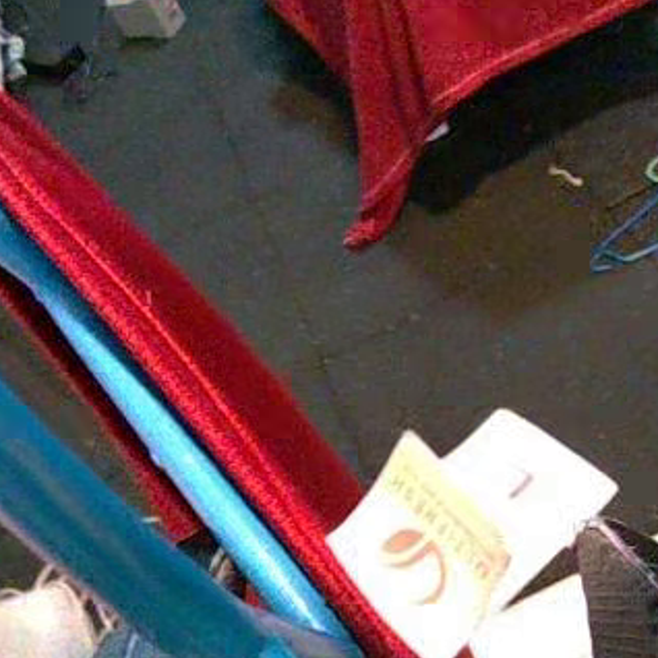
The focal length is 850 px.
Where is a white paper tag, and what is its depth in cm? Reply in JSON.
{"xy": [421, 547], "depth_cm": 10.2}
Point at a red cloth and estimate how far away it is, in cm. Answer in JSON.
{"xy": [414, 19], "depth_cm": 107.5}
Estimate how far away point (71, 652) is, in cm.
73.5
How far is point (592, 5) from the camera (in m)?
1.107
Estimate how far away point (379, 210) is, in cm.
133.5
